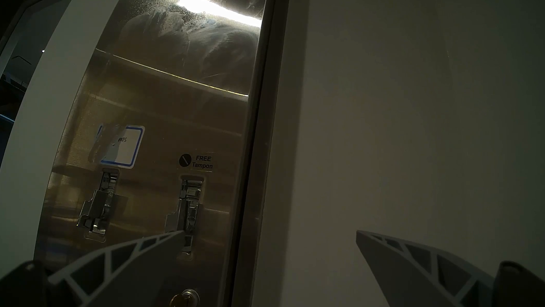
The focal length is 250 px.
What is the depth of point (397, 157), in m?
0.311
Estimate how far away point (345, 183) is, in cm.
31.4
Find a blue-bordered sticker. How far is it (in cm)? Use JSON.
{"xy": [122, 151], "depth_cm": 31.9}
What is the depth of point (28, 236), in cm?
38.2
